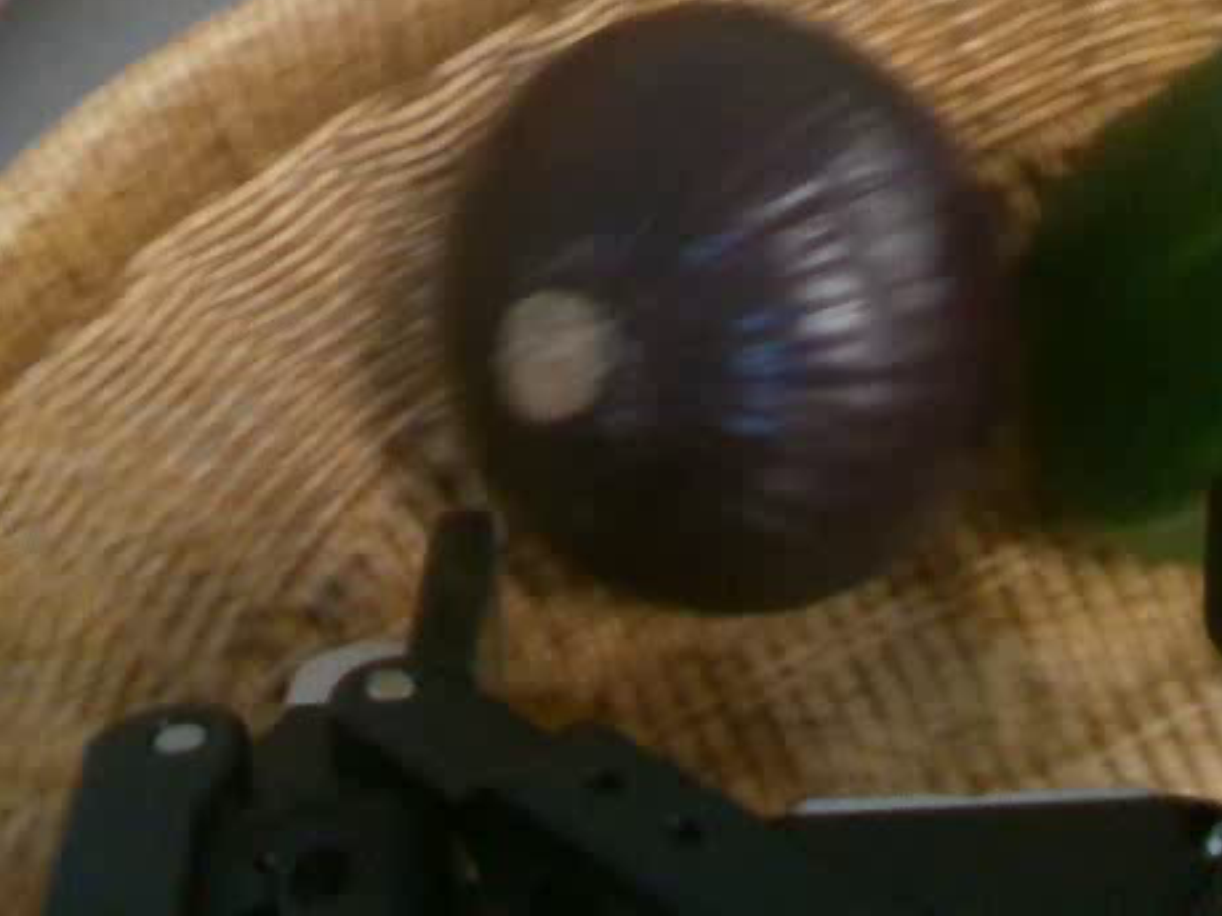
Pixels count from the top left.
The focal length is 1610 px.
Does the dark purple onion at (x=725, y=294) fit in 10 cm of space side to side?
Yes.
